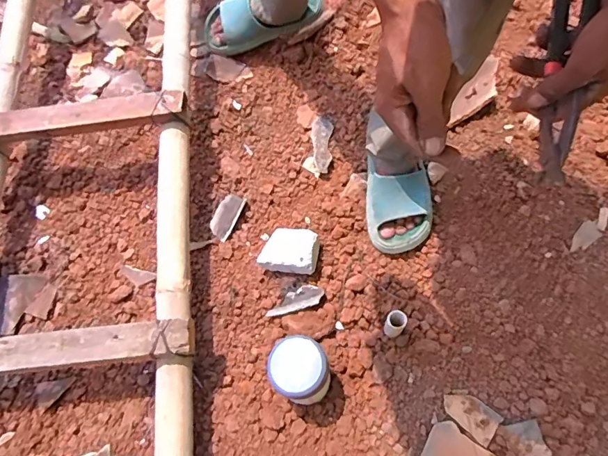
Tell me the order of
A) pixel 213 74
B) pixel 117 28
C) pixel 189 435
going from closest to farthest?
pixel 189 435 → pixel 213 74 → pixel 117 28

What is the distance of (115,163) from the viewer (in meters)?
1.01

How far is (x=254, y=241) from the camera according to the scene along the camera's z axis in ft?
3.01

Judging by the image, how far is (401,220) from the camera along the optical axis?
2.868 feet

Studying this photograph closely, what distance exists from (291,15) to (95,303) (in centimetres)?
76.2

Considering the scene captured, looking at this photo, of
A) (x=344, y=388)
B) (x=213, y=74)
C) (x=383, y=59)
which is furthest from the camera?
(x=213, y=74)

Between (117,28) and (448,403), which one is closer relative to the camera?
(448,403)

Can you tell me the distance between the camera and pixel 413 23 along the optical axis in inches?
14.33

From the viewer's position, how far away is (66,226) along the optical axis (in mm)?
945

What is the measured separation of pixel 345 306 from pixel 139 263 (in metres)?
0.42

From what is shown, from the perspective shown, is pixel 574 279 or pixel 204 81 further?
pixel 204 81

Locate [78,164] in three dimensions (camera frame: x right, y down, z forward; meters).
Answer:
(-0.508, -0.144, 1.014)

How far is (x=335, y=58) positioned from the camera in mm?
1108

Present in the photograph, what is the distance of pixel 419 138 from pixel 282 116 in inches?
26.94

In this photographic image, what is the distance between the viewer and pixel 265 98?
1.07 m

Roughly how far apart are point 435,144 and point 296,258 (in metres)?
0.47

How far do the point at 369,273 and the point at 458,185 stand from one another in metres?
0.27

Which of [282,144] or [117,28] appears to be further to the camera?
[117,28]

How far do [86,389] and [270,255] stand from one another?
16.21 inches

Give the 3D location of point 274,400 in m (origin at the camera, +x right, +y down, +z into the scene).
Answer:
(-0.051, 0.301, 0.782)

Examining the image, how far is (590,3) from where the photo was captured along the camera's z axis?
0.39m

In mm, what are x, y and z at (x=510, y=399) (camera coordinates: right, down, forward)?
(351, 291, 762)

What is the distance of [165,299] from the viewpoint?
0.77 metres
